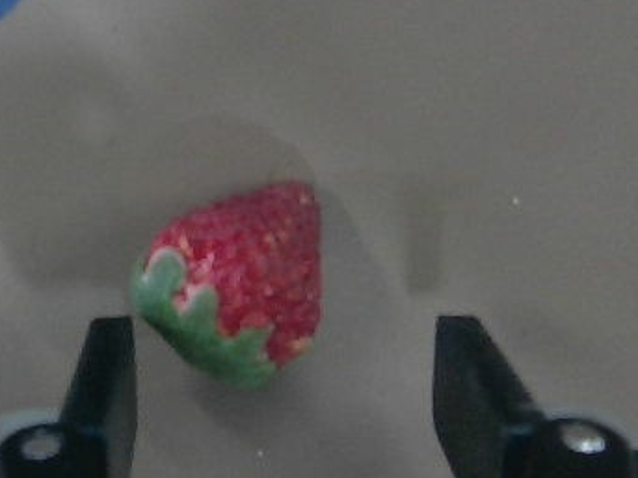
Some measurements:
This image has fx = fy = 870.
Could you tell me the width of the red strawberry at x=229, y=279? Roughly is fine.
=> Approximately 31 millimetres.
